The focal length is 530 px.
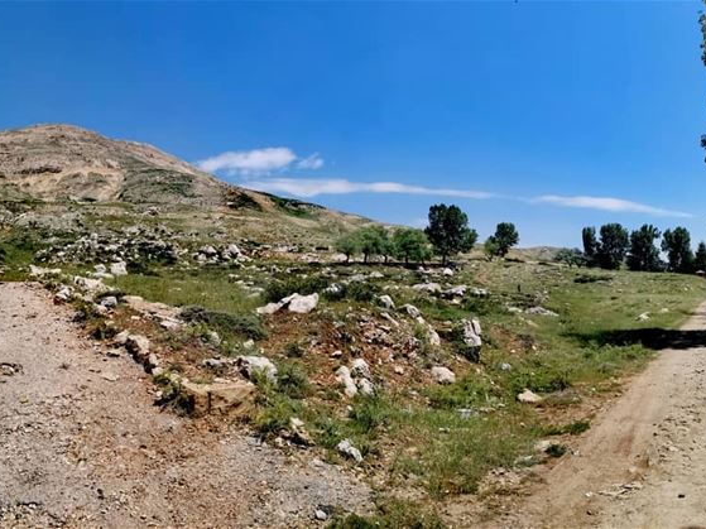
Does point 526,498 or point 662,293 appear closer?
point 526,498

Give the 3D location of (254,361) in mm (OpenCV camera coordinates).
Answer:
(-2607, 2560, 13727)

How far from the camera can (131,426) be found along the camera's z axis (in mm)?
10676

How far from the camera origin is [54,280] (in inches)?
766

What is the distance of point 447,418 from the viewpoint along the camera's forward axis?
551 inches

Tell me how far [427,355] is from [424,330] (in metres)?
1.76

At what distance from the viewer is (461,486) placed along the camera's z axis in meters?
10.3

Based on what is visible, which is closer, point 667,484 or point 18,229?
point 667,484

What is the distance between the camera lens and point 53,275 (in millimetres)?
20784

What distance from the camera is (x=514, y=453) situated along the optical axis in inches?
470

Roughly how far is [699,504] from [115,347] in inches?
525

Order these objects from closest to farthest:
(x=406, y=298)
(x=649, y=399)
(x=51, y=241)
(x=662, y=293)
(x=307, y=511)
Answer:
1. (x=307, y=511)
2. (x=649, y=399)
3. (x=406, y=298)
4. (x=51, y=241)
5. (x=662, y=293)

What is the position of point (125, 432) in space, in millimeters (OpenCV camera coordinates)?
(-4615, 3404, 10440)

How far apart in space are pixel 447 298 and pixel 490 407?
16.6m

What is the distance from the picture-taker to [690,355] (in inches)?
866

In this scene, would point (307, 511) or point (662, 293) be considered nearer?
point (307, 511)

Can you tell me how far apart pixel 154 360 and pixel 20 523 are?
219 inches

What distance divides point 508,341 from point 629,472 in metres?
12.7

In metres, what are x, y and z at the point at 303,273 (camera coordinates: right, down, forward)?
(-3.82, 0.67, 40.21)

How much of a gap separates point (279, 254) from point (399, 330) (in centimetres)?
4001

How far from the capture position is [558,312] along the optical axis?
35409 millimetres

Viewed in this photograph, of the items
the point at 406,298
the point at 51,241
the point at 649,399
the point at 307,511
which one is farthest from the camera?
the point at 51,241

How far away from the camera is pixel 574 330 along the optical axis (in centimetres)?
2931
